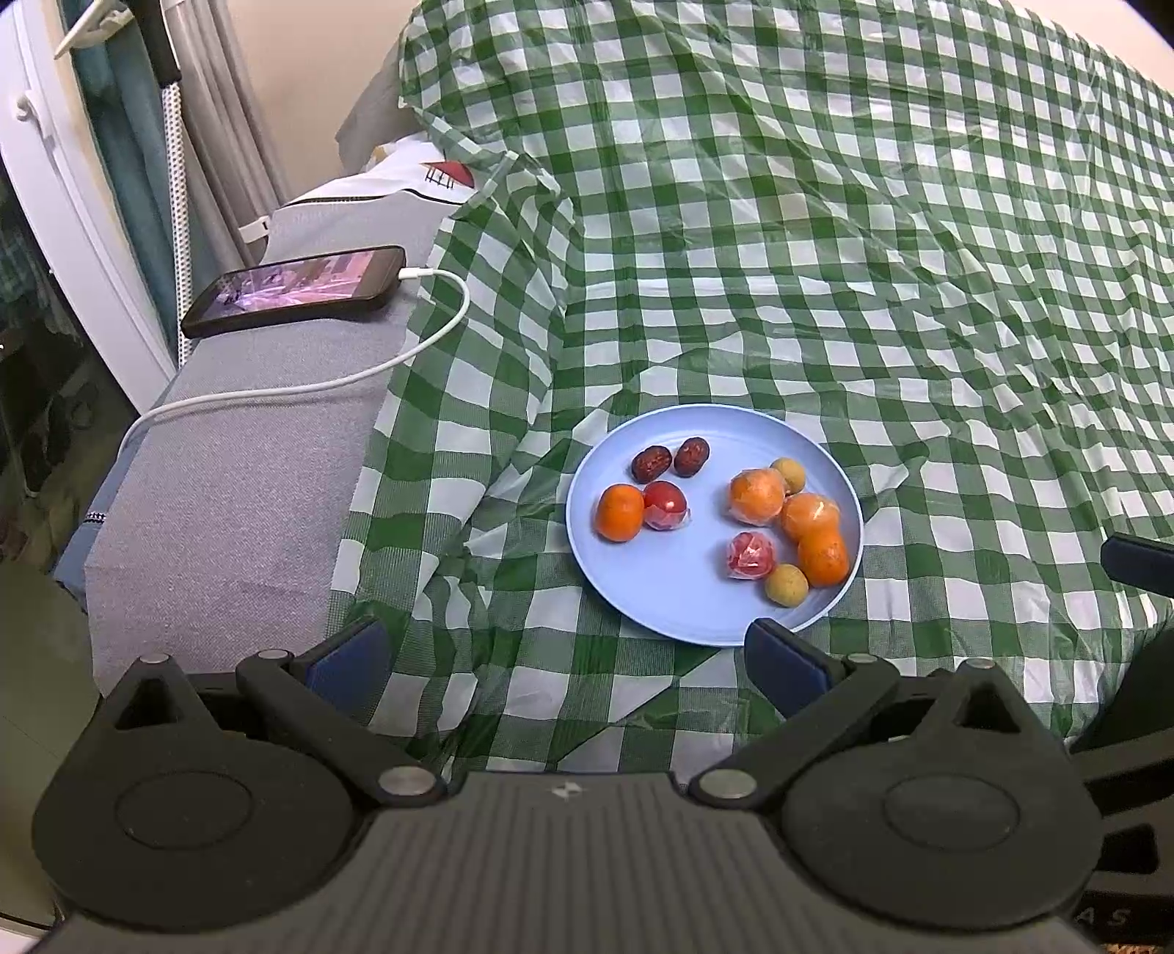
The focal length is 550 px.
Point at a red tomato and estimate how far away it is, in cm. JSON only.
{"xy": [666, 508], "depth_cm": 34.8}
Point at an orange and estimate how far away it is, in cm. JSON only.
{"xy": [621, 505], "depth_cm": 34.3}
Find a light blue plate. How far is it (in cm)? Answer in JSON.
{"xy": [666, 581], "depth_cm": 33.7}
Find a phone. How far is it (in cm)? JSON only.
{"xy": [348, 282], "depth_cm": 31.3}
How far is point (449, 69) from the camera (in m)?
0.513
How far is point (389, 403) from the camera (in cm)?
30.4
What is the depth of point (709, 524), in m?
0.361
